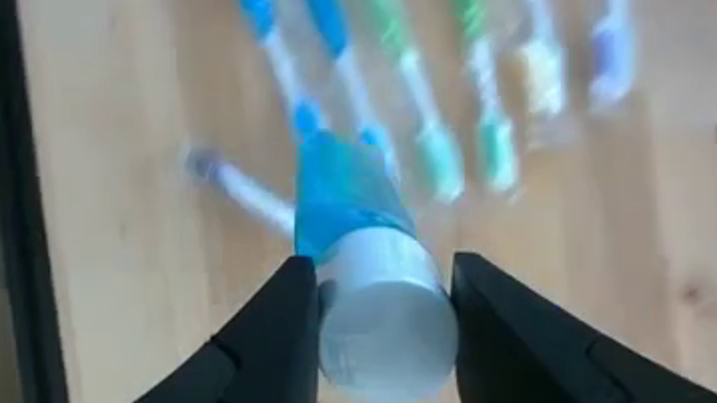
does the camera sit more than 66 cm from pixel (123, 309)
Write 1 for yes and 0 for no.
0
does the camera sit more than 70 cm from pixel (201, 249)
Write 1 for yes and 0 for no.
0
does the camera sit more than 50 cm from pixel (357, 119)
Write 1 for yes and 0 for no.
0
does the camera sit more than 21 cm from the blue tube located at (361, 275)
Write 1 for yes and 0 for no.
0
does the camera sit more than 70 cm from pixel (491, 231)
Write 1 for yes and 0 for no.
0
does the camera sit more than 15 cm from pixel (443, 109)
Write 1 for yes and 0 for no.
1
